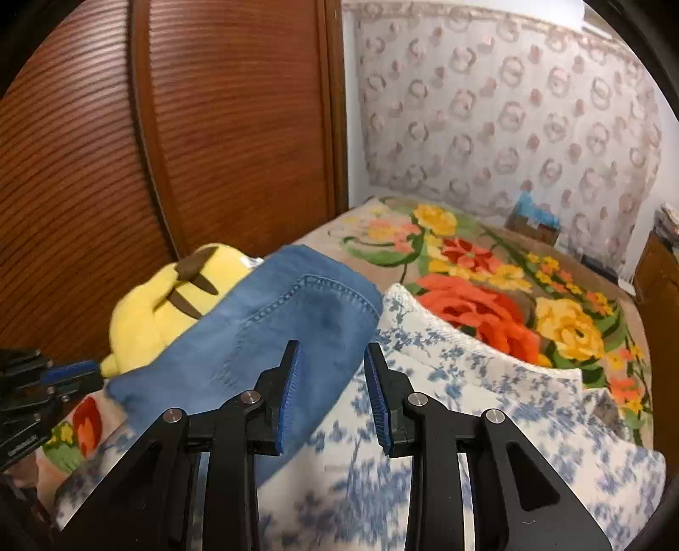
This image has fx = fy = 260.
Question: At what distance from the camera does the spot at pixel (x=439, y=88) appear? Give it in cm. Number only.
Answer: 126.5

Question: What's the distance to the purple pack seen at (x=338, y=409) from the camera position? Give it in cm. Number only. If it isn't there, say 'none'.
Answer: none

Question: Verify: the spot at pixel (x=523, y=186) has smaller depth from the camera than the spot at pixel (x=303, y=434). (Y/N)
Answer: N

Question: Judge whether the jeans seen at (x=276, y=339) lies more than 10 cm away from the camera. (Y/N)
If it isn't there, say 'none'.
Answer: Y

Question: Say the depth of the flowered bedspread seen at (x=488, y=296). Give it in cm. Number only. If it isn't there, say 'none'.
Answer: 69.4

